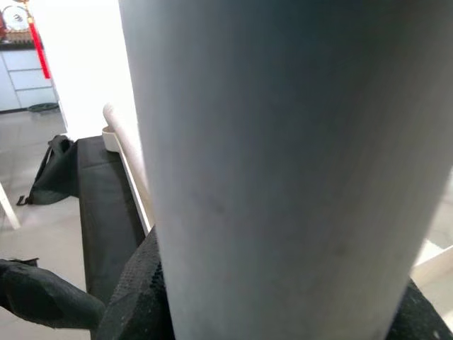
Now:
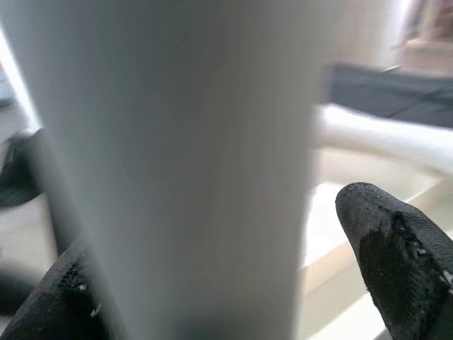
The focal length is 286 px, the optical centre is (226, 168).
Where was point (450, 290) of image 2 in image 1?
out of view
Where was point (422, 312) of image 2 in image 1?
out of view
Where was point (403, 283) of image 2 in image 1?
out of view
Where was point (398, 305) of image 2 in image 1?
out of view
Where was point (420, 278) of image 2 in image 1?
out of view
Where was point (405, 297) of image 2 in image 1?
out of view
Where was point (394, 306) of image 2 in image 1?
on the gripper
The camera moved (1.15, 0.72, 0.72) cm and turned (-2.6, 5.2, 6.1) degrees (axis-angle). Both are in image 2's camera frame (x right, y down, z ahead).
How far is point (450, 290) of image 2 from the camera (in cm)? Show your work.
Same point in image 1: out of view, so can't triangulate
Estimated depth: about 5.4 cm
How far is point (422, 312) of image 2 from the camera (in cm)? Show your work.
Same point in image 1: out of view, so can't triangulate
Estimated depth: about 5.9 cm
